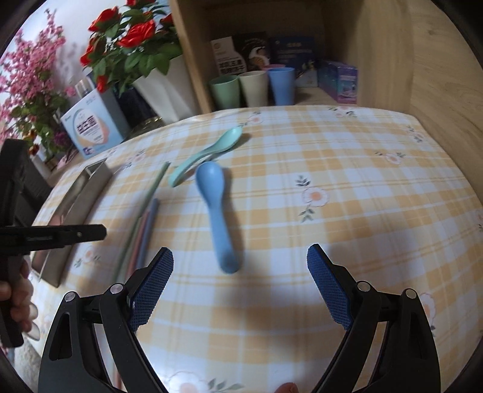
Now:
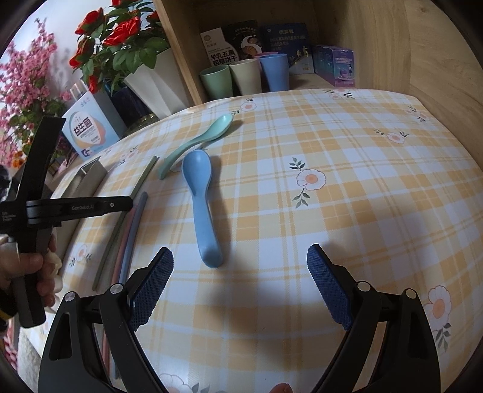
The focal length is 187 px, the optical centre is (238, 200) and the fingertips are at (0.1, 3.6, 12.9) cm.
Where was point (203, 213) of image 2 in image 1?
[219, 224]
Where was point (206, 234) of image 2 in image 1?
[223, 243]
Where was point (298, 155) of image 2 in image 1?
[304, 172]
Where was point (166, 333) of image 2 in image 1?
[183, 333]
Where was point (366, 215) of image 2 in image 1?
[363, 231]
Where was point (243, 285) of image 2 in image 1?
[256, 289]
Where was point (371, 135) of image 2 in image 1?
[371, 156]
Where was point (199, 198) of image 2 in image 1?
[214, 209]
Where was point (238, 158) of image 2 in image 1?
[248, 172]
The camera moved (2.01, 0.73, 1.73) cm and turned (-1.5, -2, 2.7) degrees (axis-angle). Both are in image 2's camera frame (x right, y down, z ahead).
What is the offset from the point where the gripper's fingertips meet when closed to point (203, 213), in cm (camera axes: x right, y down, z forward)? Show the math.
Same point in image 1: (219, 224)
Lens distortion: small
With the camera's turn undone = (219, 224) rotated by (1.5, 2, -2.7) degrees = (227, 220)
Disparity in x = 227 - 203 = 24 px
Pixels from centre = 227 - 238 = -11 px
Depth = (focal length × move right - pixels from centre × move ahead) / disparity = (187 × 2.01 - (-11) × 1.73) / 24 = (375.87 - (-19.03)) / 24 = 394.9 / 24 = 16.5 cm
Right of the camera = (x - centre x) × depth / focal length = (203 - 238) × 16.5 / 187 = -3.1 cm
Down from the camera = (y - centre y) × depth / focal length = (213 - 200) × 16.5 / 187 = 1.1 cm
From the fingertips = (right, down, depth) - fingertips = (-3.1, 1.1, 16.5) - (0.1, 3.6, 12.9) = (-3.2, -2.5, 3.6) cm
If I closed now, would that point be between the fingertips? no
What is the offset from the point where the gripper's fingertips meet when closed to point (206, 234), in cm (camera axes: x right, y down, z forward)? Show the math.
Same point in image 1: (223, 243)
Lens distortion: small
With the camera's turn undone = (223, 243) rotated by (1.5, 2, -2.7) degrees = (232, 238)
Disparity in x = 232 - 206 = 26 px
Pixels from centre = 232 - 238 = -6 px
Depth = (focal length × move right - pixels from centre × move ahead) / disparity = (187 × 2.01 - (-6) × 1.73) / 26 = (375.87 - (-10.38)) / 26 = 386.25 / 26 = 14.9 cm
Right of the camera = (x - centre x) × depth / focal length = (206 - 238) × 14.9 / 187 = -2.5 cm
Down from the camera = (y - centre y) × depth / focal length = (234 - 200) × 14.9 / 187 = 2.7 cm
From the fingertips = (right, down, depth) - fingertips = (-2.5, 2.7, 14.9) - (0.1, 3.6, 12.9) = (-2.6, -0.9, 2.0) cm
If I closed now, would that point be between the fingertips? no
